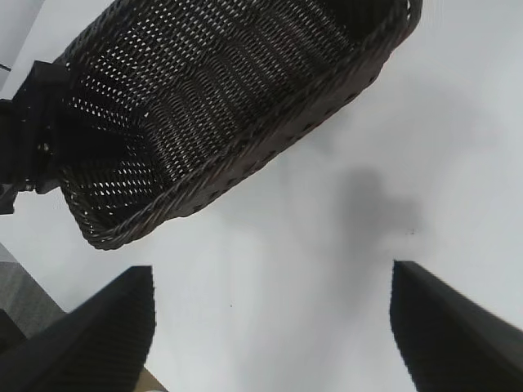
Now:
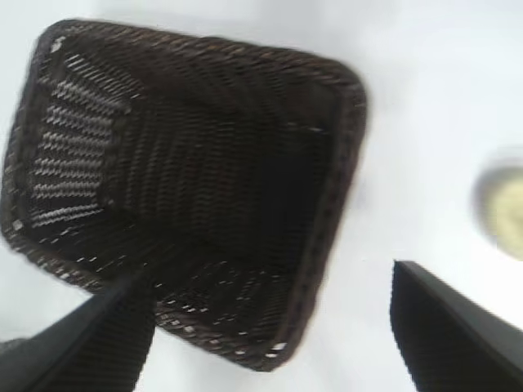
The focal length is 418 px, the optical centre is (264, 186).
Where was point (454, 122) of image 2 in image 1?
out of view
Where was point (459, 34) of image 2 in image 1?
out of view
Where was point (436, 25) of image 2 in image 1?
out of view
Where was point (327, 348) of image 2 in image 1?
out of view
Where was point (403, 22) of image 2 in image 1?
out of view
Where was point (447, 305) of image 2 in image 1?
on the gripper
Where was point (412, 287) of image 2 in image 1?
on the gripper
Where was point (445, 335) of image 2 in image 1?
on the gripper
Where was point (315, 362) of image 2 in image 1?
out of view
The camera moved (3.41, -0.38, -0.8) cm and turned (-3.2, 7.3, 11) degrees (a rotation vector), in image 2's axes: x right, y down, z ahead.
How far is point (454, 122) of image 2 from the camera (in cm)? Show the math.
Match in image 1: out of view, so can't triangulate
Depth by eye ≈ 31.9 cm
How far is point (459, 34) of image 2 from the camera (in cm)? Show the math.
Match in image 1: out of view, so can't triangulate
Depth by eye ≈ 32.7 cm
